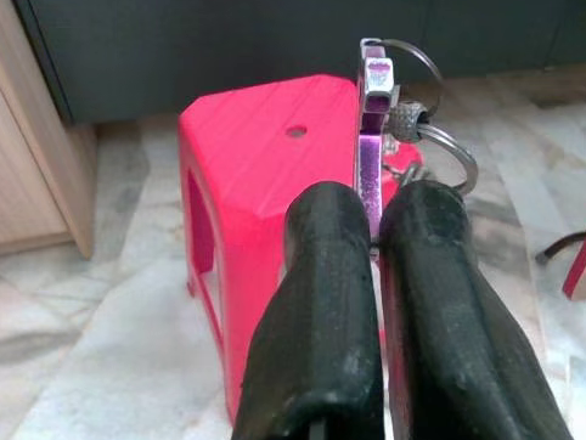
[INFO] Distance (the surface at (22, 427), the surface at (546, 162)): 129.4 cm
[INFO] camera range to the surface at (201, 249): 88.3 cm
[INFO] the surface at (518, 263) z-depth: 104.0 cm
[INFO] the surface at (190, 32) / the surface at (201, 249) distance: 41.8 cm
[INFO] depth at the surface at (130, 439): 81.6 cm
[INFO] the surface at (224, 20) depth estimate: 94.2 cm
